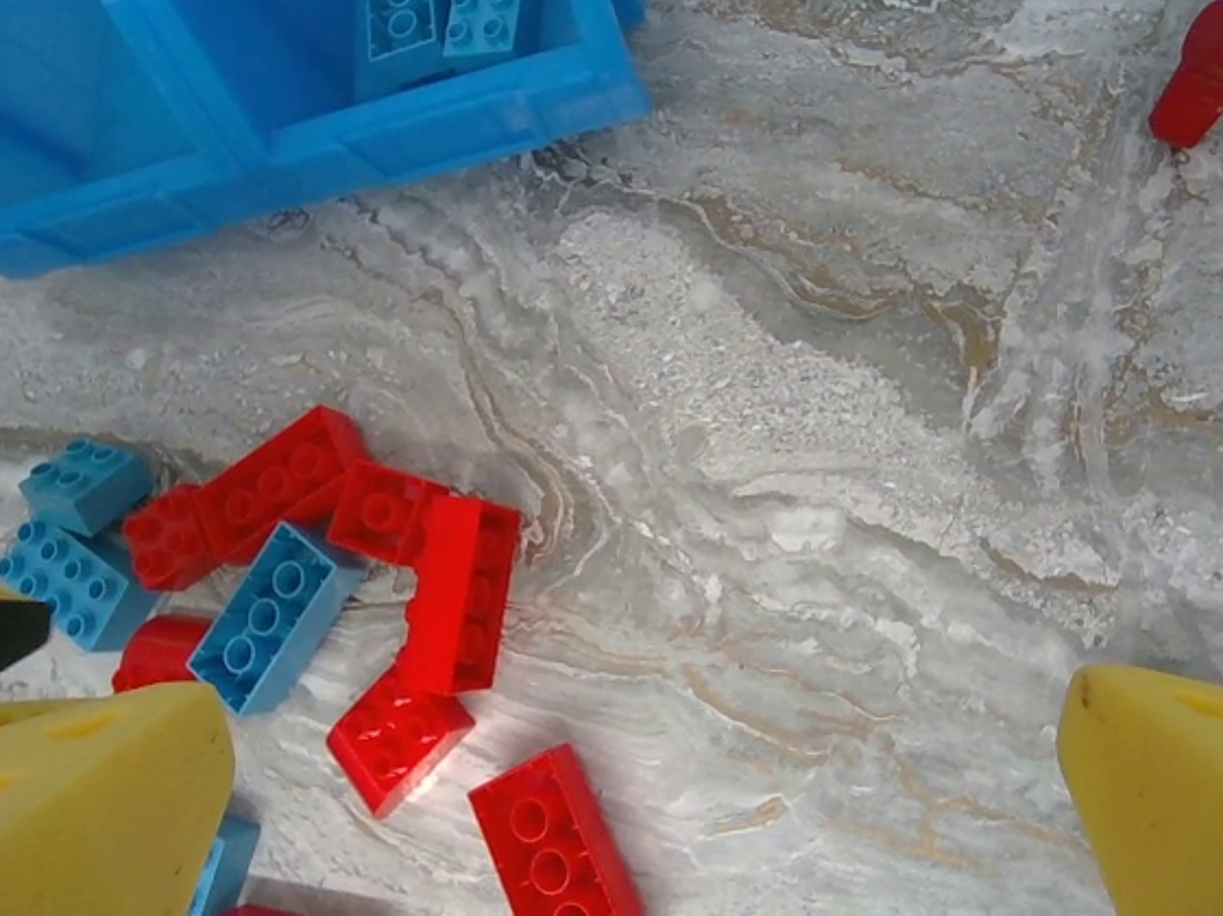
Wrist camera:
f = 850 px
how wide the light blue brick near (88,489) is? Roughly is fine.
~4 centimetres
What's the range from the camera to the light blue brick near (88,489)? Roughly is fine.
~34 centimetres
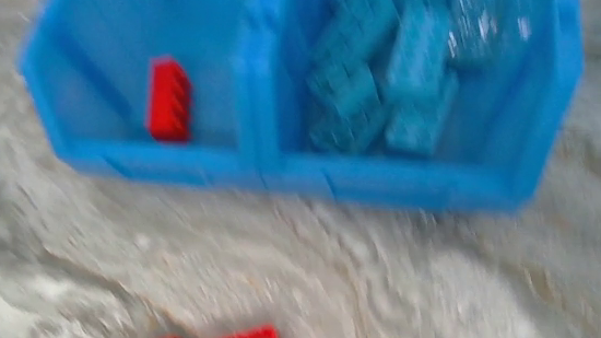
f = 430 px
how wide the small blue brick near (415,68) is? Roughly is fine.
~3 centimetres
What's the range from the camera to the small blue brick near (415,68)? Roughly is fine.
~28 centimetres
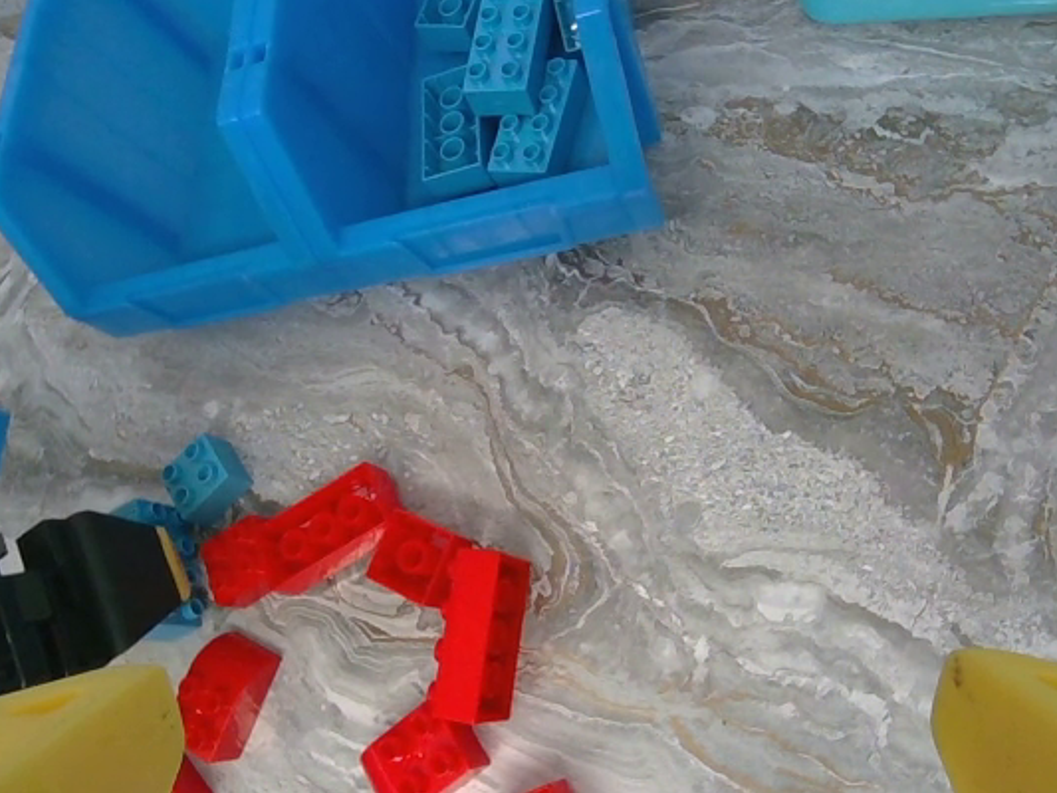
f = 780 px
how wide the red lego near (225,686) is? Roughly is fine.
~4 centimetres
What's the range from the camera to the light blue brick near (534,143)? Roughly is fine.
~36 centimetres
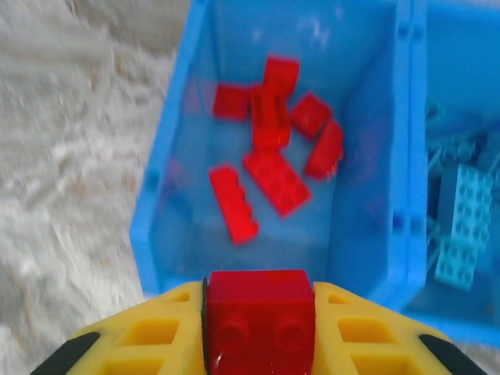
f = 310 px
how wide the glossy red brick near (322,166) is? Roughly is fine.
~3 centimetres
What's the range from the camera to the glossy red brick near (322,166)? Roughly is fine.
~27 centimetres
